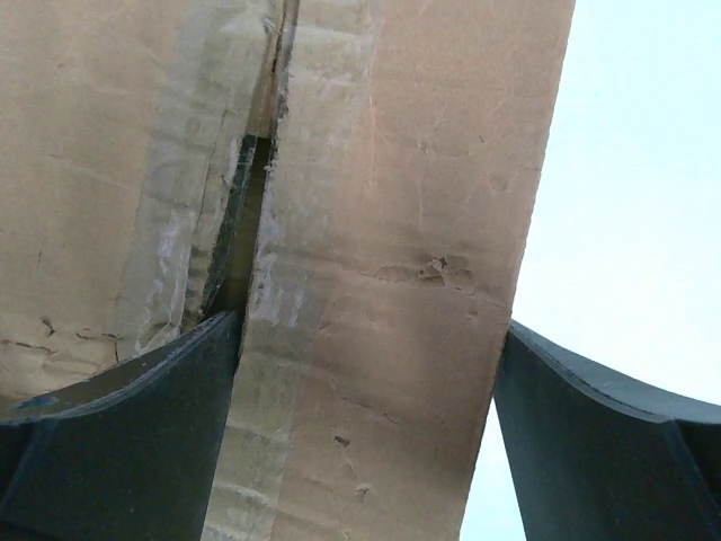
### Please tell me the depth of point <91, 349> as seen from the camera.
14.4 cm

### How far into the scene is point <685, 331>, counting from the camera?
24.0 cm

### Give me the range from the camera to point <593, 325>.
23.8 cm

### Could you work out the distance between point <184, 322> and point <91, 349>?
3.4 cm

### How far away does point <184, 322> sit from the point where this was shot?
14.0 cm

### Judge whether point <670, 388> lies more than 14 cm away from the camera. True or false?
True

